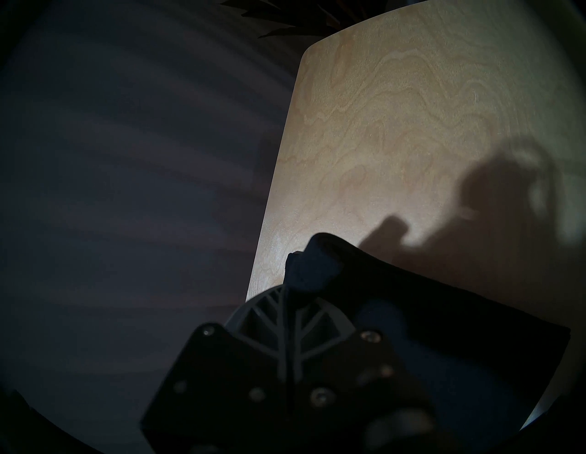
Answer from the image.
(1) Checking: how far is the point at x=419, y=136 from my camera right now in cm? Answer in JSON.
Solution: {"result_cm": 16.6}
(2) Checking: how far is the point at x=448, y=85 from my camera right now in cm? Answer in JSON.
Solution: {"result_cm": 15.1}
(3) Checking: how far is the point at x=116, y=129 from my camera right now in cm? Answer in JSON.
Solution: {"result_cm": 53.5}
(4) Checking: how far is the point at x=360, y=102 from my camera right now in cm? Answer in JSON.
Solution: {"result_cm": 21.1}
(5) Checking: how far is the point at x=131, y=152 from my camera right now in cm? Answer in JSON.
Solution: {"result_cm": 57.4}
